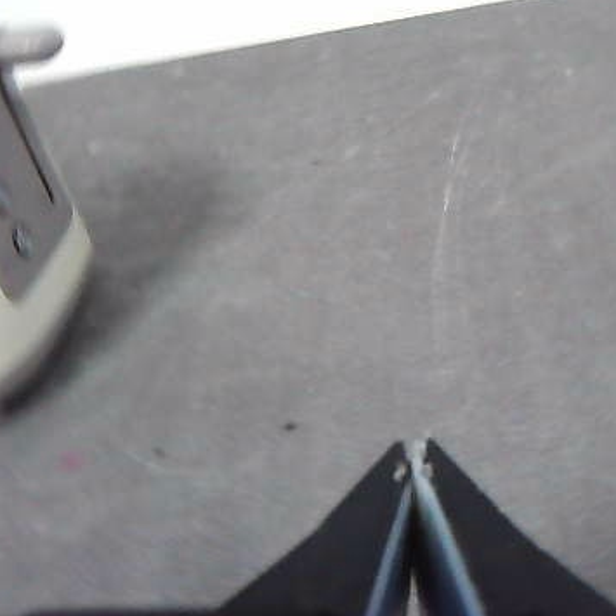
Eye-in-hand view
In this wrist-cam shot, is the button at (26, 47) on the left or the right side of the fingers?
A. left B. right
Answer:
A
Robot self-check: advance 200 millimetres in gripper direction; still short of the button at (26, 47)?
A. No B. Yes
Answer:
B
